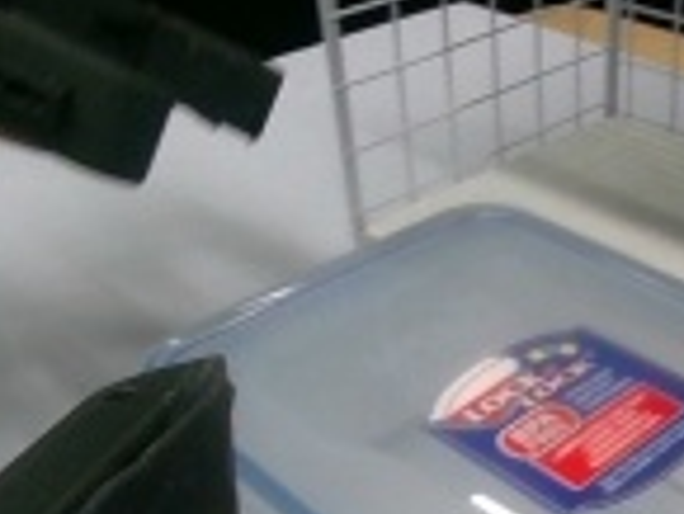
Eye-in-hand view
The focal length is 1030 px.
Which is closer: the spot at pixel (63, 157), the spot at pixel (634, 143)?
The spot at pixel (63, 157).
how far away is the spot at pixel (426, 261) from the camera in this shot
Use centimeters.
Approximately 27.9 cm.
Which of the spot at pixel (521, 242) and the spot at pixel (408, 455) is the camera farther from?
The spot at pixel (521, 242).
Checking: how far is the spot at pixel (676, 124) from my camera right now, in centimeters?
Approximately 46.5 cm.
